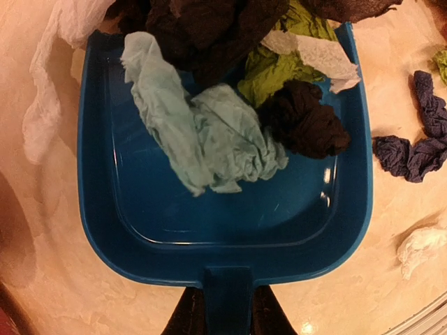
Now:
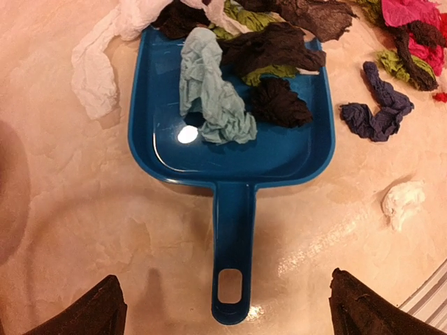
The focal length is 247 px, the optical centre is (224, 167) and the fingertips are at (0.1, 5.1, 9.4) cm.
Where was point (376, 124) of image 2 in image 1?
[414, 166]
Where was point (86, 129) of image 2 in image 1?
[65, 173]
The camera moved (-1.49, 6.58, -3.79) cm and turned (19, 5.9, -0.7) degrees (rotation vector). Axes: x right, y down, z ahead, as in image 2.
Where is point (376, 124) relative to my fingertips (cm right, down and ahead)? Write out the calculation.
In image 1: (414, 166)
Lens distortion: large, but it has little effect on this depth
Without the rotation = (414, 166) rotated by (-19, -5.9, 0.7) degrees = (385, 250)
Parallax in y = 250 - 124 = 126 px
Pixels from centre = 250 - 167 = 83 px
Depth = (focal length * move down - pixels from centre * move ahead) / parallax = (247 * 6.58 - 83 * (-3.79)) / 126 = (1625.26 - (-314.57)) / 126 = 1939.83 / 126 = 15.4 cm
Right of the camera: about 11.1 cm
Down from the camera: about -3.1 cm
From the fingertips = (right, down, depth) - fingertips = (11.1, -3.1, 15.4) - (0.1, 5.1, 9.4) = (11.0, -8.2, 6.0) cm
Between the fingers? no
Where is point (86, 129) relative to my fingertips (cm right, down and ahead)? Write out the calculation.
In image 1: (65, 173)
Lens distortion: large, but it has little effect on this depth
Without the rotation = (65, 173) rotated by (-19, -5.9, 0.7) degrees = (13, 260)
Parallax in y = 260 - 129 = 131 px
Pixels from centre = 260 - 167 = 93 px
Depth = (focal length * move down - pixels from centre * move ahead) / parallax = (247 * 6.58 - 93 * (-3.79)) / 131 = (1625.26 - (-352.47)) / 131 = 1977.73 / 131 = 15.1 cm
Right of the camera: about -9.5 cm
Down from the camera: about -2.7 cm
From the fingertips = (right, down, depth) - fingertips = (-9.5, -2.7, 15.1) - (0.1, 5.1, 9.4) = (-9.6, -7.8, 5.7) cm
Between the fingers? no
